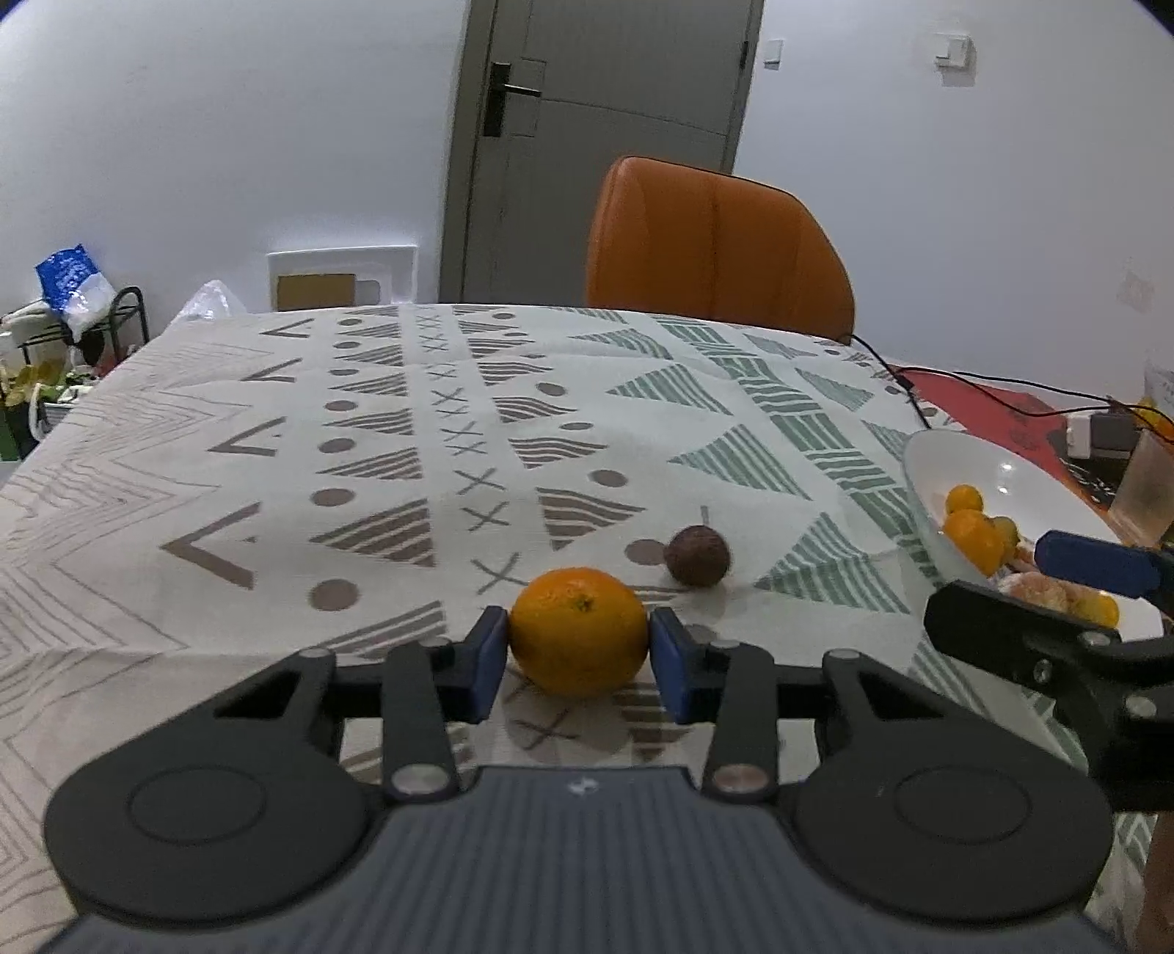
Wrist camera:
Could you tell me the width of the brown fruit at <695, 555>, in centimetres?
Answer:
2.5 cm
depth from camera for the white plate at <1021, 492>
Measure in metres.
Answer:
0.285 m
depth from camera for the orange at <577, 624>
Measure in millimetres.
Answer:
143 mm
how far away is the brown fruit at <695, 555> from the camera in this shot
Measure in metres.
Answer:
0.203 m
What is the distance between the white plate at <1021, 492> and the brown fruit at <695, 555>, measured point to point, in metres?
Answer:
0.271 m
